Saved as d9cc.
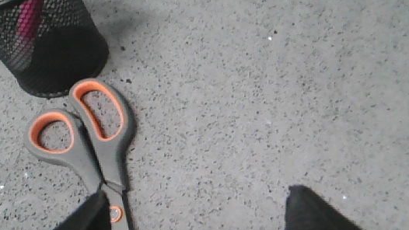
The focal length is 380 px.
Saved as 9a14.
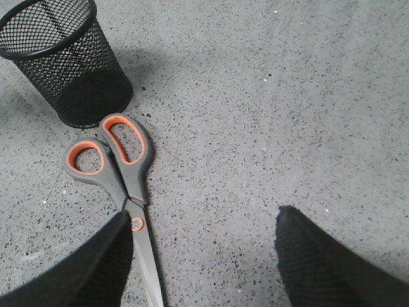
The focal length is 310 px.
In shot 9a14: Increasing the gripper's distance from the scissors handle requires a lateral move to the right.
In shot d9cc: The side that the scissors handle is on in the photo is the left.
